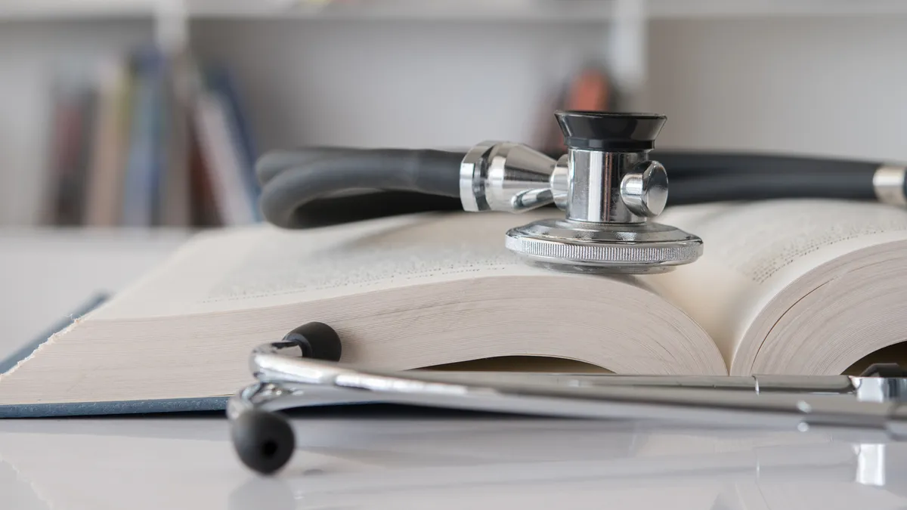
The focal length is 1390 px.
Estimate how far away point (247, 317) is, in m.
0.295
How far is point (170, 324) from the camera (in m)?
0.296
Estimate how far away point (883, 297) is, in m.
0.297
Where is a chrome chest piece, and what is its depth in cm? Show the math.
Pixel: (585, 195)
Endpoints: (462, 164), (701, 240)
Apparent size = √((701 - 462)² + (240 - 164)²) = 251 px
True size ≈ 5.4 cm
Depth = focal length × true size / apparent size = 1390 × 5.4 / 251 = 29.9 cm
